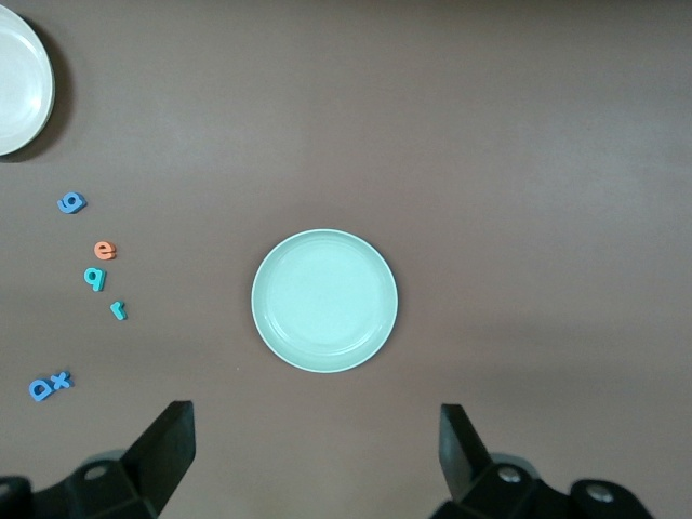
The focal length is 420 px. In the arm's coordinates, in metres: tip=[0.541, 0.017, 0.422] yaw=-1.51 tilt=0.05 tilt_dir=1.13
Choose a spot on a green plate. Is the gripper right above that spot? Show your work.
Green plate: at (325, 302)
Going straight down, the gripper lands at: (351, 275)
Offset right in the picture ≈ -0.035 m
Offset up in the picture ≈ -0.038 m
Picture right, in the arm's axes = (cos(yaw), sin(yaw)) = (cos(-1.51), sin(-1.51)) = (0.061, -0.998)
Picture up, in the arm's axes = (-sin(yaw), cos(yaw)) = (0.998, 0.061)
Move = offset right * picture right + offset up * picture up = -0.035 * (0.061, -0.998) + (-0.038) * (0.998, 0.061) = (-0.040, 0.033) m
Goal = tip + move = (0.541, 0.017) + (-0.040, 0.033) = (0.501, 0.050) m
Distance to move = sqrt((-0.040)^2 + 0.033^2) = 0.052 m
Lined up (within 0.02 m)? 0.052 >= 0.02, so no
